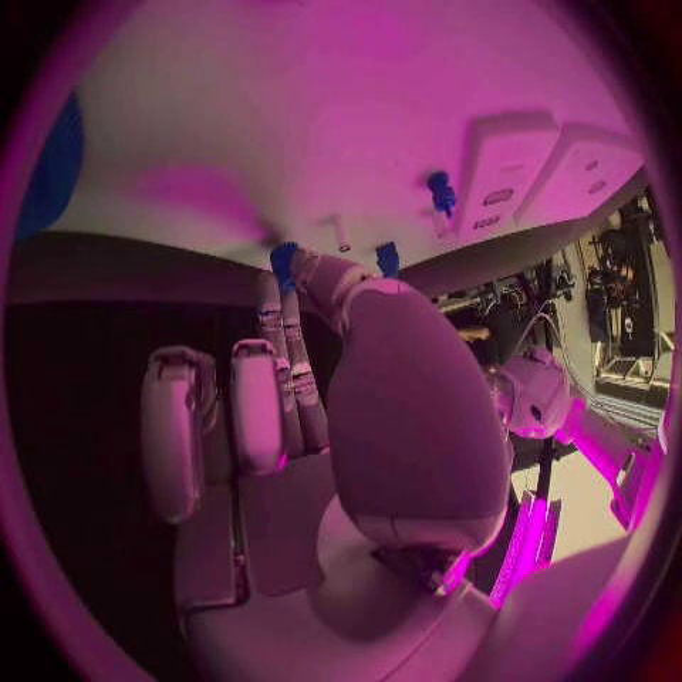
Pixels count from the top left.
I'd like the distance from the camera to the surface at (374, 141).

Maybe 64 mm.

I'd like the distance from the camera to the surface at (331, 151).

Maybe 66 mm.

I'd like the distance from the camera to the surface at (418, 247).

Maybe 181 mm.

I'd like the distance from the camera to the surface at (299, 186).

Maybe 81 mm.

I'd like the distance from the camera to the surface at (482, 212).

Maybe 109 mm.

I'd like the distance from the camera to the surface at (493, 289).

Maybe 995 mm.

